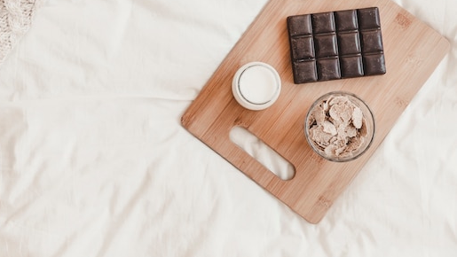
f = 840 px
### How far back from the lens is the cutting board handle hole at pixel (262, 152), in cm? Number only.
117.3

